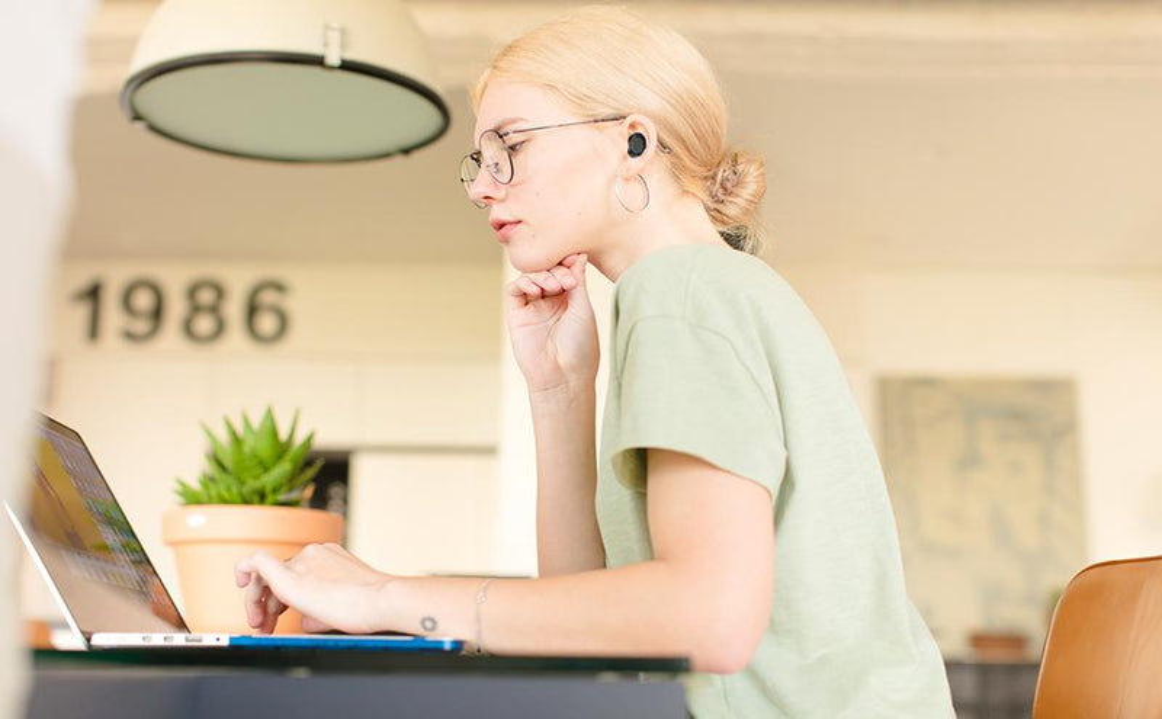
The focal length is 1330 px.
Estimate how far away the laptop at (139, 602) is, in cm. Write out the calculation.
Endpoints: (40, 415), (461, 649)
Actual span ≈ 37.0 cm
Apparent span = √((461 - 40)² + (649 - 415)²) = 482 px
Depth = focal length × actual span / apparent span = 1330 × 37.0 / 482 = 102.1 cm
